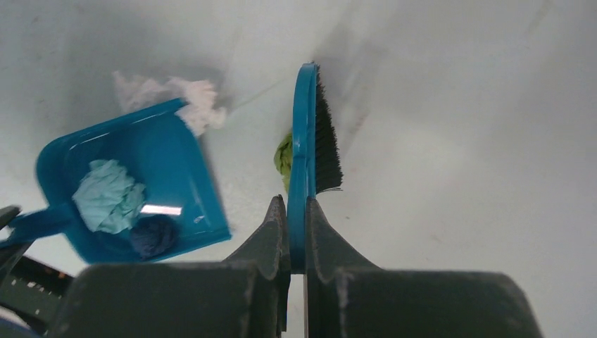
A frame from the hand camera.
[request] Depth estimate for the spot at [243, 128], please.
[reply] Around 9.8 inches
[request] The spot at [60, 193] is how far from the camera?
[reply] Around 8.9 inches
[request] what depth is the spot at [511, 103] at
[reply] Around 9.0 inches
